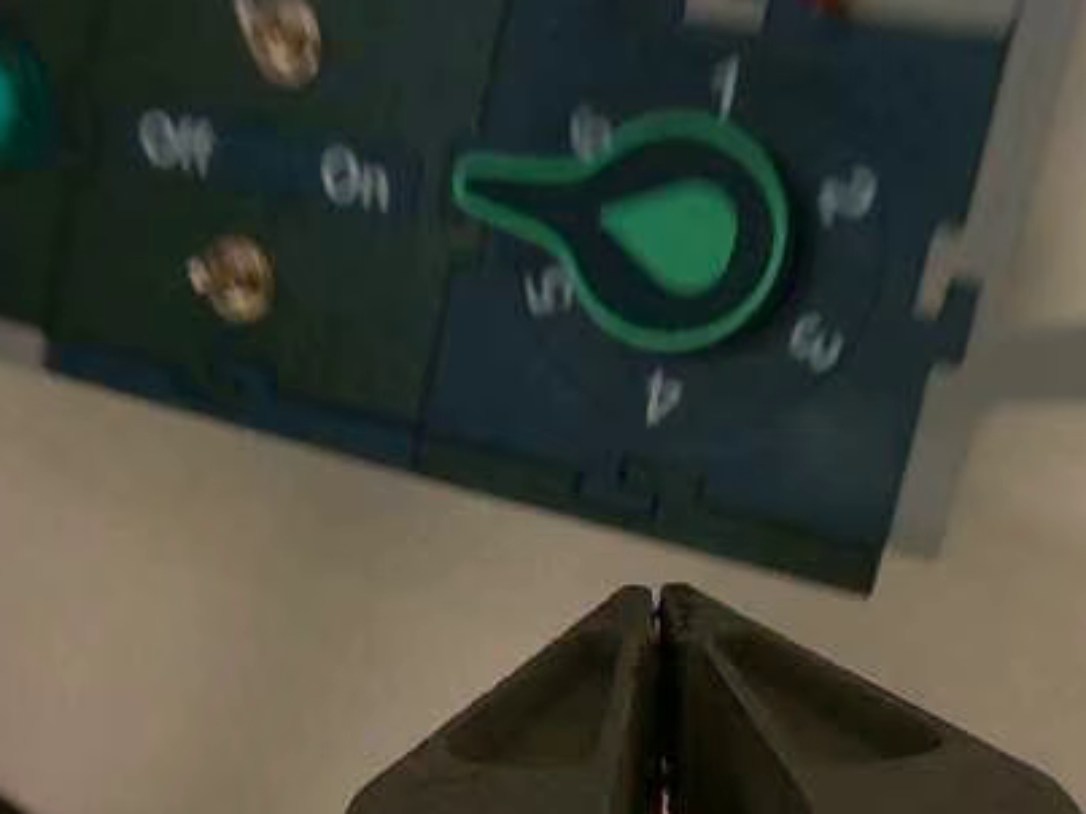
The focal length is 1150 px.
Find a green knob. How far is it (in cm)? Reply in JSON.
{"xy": [661, 219], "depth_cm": 20.6}
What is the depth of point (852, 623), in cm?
30.5
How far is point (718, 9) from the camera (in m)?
0.223
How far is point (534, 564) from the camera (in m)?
0.330
